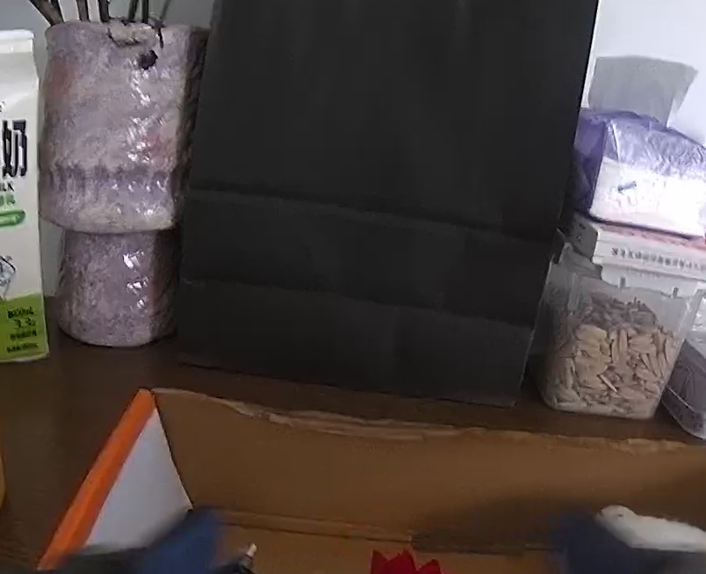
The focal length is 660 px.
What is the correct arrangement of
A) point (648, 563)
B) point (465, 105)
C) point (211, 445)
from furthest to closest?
point (465, 105) → point (211, 445) → point (648, 563)

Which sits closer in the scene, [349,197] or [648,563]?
[648,563]

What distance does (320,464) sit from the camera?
0.964ft

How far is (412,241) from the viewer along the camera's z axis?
440 mm

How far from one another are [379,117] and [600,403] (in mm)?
263

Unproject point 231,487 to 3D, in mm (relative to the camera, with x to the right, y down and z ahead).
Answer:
(-59, 94, 299)

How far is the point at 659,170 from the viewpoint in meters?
0.39

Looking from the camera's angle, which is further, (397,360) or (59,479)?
(397,360)

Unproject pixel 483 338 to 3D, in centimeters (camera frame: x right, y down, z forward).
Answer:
(9.1, 3.6, 45.3)

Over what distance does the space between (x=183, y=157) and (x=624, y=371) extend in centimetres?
35.4

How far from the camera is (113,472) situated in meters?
0.23

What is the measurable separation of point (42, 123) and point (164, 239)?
127 millimetres

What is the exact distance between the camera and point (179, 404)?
0.28 meters

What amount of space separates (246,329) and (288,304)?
3.6cm

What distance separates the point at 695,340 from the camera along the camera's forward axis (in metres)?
0.48

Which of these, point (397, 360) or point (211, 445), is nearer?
point (211, 445)

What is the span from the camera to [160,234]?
18.39 inches

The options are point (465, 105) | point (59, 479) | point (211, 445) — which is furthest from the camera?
point (465, 105)

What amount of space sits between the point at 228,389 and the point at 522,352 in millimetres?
209

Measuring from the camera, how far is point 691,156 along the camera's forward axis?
0.39 m

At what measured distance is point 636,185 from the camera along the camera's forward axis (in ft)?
1.30

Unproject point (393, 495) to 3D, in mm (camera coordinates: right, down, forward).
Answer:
(19, 98, 299)

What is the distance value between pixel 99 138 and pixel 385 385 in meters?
0.27
